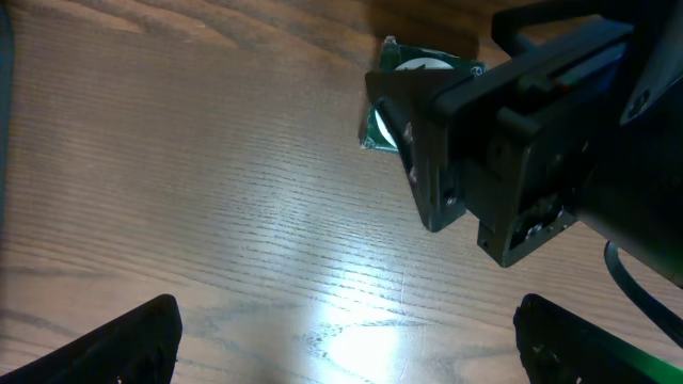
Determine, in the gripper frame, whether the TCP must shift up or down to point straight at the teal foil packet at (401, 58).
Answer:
up
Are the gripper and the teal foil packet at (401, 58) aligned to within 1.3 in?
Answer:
no
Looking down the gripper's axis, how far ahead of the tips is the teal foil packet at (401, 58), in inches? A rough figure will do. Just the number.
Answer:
5
